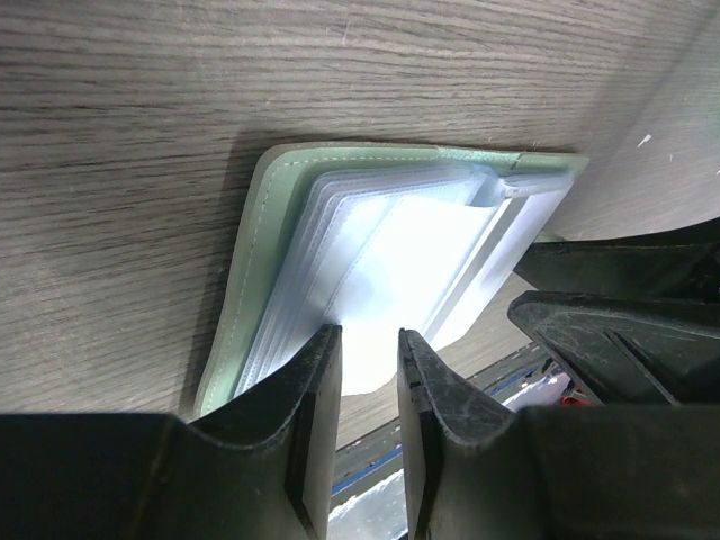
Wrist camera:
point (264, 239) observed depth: 0.114 m.
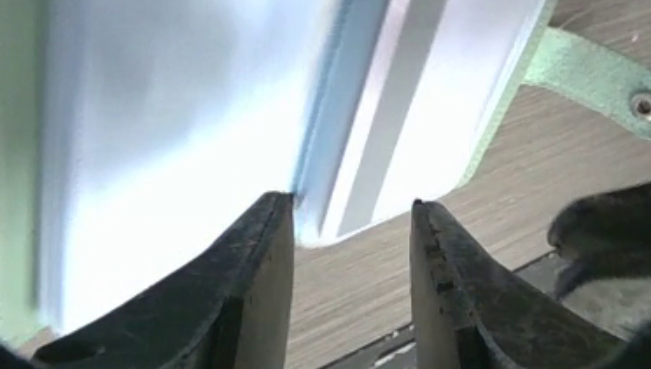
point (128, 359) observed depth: 0.073 m.
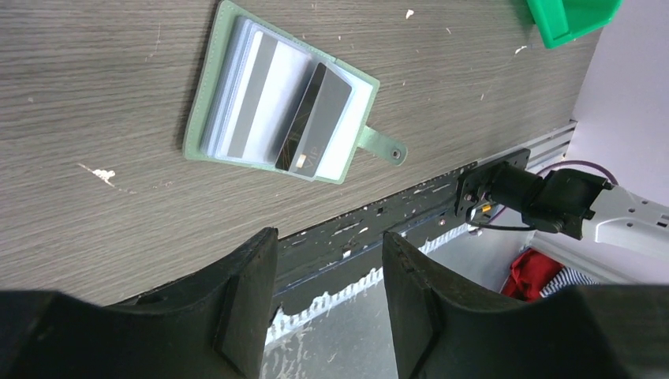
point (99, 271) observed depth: 0.230 m.
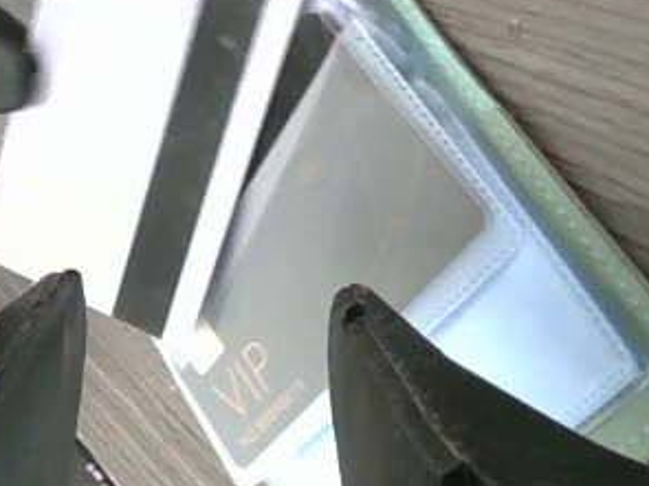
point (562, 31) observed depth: 0.157 m.
